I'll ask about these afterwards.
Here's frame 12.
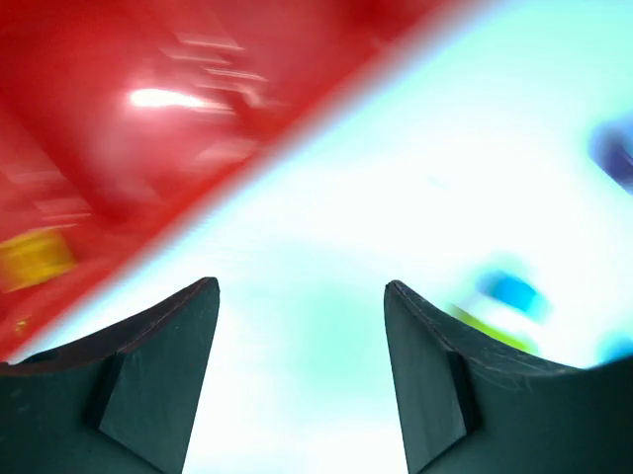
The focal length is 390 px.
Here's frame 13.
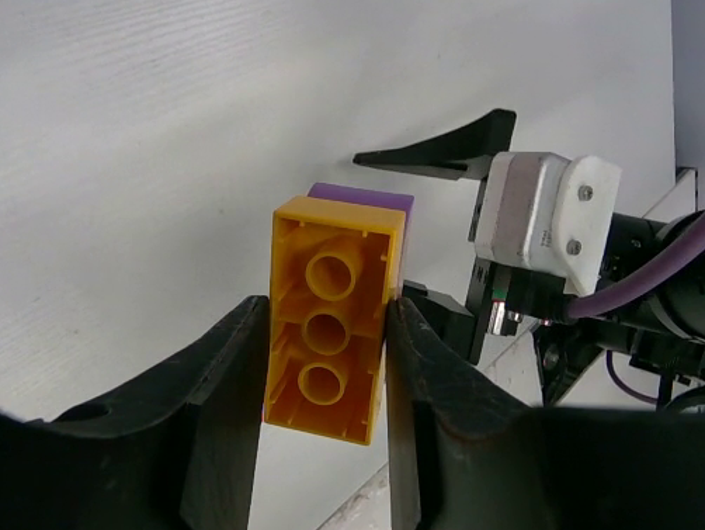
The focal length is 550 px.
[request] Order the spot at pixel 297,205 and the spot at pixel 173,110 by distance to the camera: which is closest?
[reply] the spot at pixel 297,205
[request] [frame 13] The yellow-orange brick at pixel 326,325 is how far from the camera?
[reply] 148 mm
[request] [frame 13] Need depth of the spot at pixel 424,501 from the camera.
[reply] 71 mm
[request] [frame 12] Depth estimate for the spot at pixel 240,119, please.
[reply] 286 mm
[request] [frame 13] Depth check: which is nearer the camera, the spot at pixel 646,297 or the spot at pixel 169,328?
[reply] the spot at pixel 646,297
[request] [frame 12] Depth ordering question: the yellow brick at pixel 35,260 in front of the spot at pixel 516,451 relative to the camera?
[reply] no
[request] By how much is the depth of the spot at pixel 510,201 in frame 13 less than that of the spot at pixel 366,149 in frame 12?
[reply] 105 mm
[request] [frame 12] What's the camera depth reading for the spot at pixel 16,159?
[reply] 269 mm
